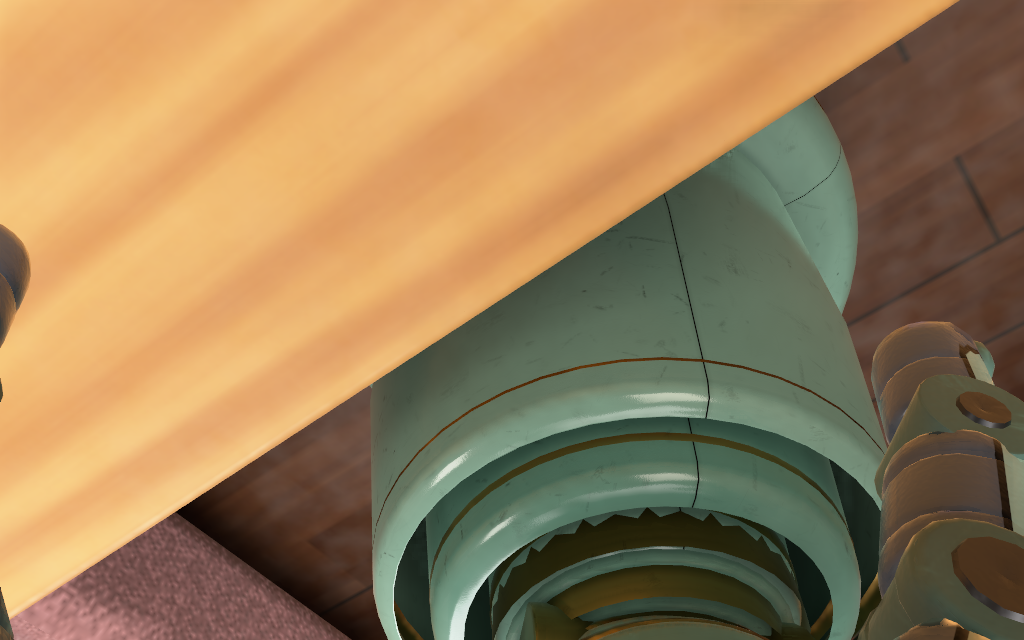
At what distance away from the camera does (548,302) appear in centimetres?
46.8

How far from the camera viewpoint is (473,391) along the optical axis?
447 millimetres

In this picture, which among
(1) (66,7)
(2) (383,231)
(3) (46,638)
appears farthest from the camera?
(3) (46,638)

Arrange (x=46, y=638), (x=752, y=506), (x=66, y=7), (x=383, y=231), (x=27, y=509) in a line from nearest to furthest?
(x=66, y=7) < (x=383, y=231) < (x=752, y=506) < (x=27, y=509) < (x=46, y=638)

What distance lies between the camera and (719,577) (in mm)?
421

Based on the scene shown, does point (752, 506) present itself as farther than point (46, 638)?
No

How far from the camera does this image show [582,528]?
0.434 metres

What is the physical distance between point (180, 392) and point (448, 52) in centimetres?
20.9

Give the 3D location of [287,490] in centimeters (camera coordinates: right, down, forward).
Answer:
(-28.6, 21.7, 111.1)

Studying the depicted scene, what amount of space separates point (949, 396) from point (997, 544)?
0.067 ft

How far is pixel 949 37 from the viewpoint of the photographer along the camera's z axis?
80.3 centimetres

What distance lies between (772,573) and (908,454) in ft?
1.237

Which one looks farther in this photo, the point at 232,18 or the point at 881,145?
the point at 881,145

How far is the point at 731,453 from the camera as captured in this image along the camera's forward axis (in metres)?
0.425

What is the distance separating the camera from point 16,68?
32.9 centimetres

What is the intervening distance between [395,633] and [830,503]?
24.9 cm

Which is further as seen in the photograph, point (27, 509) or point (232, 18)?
point (27, 509)

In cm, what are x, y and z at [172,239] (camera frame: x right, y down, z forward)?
(-14.4, -3.4, 37.0)

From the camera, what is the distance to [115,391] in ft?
1.361

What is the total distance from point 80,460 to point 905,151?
2.552 feet

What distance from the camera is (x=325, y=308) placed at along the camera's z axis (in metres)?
0.390

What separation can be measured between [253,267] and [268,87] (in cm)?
8.2

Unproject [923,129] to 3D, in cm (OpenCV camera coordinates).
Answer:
(40.1, -18.6, 85.2)
